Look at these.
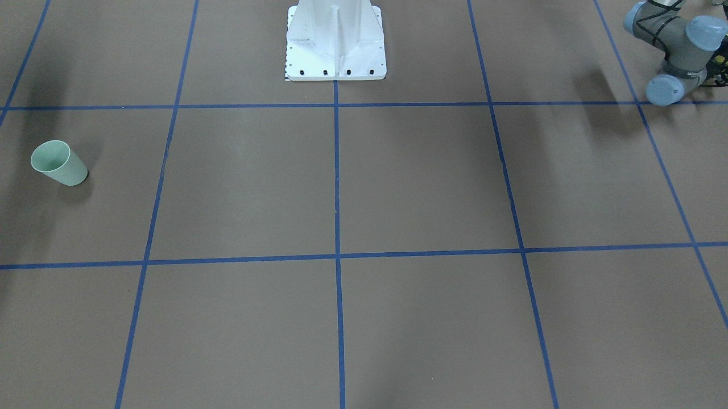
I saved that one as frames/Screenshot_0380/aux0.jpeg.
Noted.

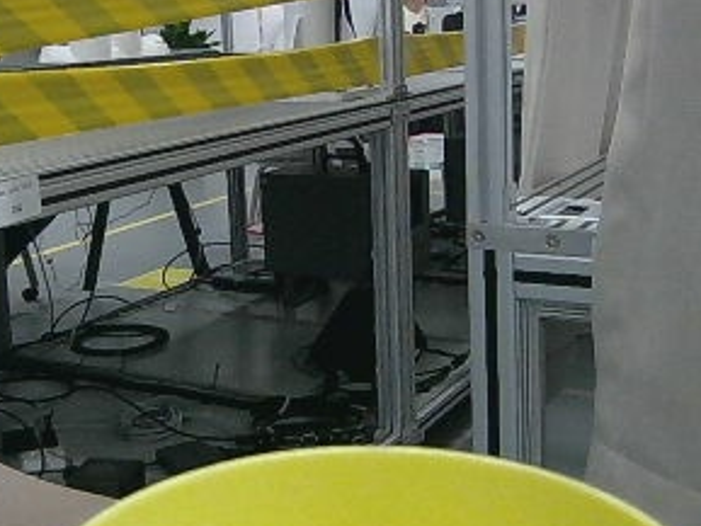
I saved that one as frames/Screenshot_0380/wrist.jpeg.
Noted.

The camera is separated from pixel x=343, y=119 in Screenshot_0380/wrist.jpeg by 2.0 m.
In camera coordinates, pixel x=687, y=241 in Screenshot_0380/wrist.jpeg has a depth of 0.8 m.
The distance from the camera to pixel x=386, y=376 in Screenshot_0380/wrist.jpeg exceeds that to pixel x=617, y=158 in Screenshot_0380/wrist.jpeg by 1.5 m.
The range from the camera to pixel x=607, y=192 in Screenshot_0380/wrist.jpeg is 0.9 m.
